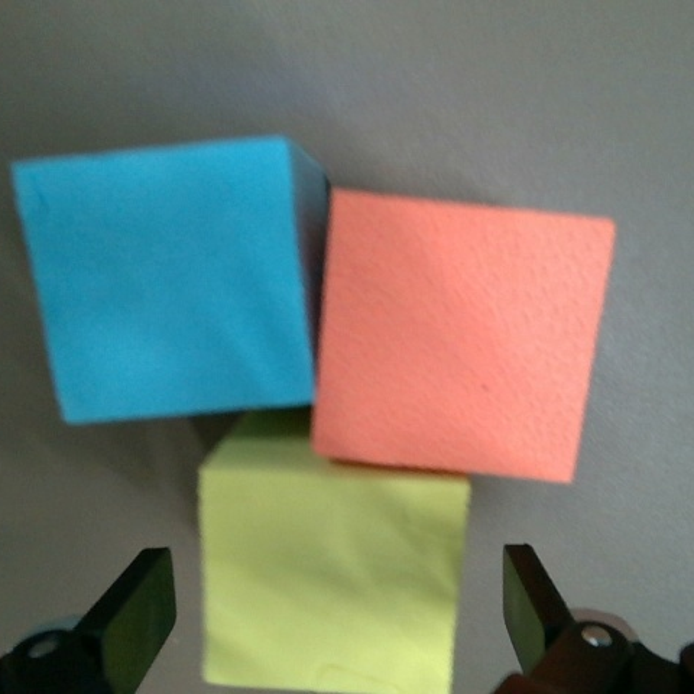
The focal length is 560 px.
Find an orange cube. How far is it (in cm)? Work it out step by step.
Position in the image: (460, 340)
Opposite edges: (321, 322), (594, 352)
Size in the image = √((594 − 321)² + (352 − 322)²) = 275 px
Real size ≈ 5.9 cm
Distance from the camera = focal length × real size / size in the image = 560 × 5.9 / 275 = 12.0 cm
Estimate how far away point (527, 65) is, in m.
0.165
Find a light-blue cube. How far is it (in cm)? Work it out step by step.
Position in the image: (165, 275)
Opposite edges: (167, 146), (191, 414)
Size in the image = √((191 − 167)² + (414 − 146)²) = 269 px
Real size ≈ 5.8 cm
Distance from the camera = focal length × real size / size in the image = 560 × 5.8 / 269 = 12.1 cm
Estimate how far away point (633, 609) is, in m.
0.197
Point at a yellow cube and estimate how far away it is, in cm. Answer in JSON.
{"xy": [334, 571], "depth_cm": 13.6}
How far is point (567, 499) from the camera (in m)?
0.190
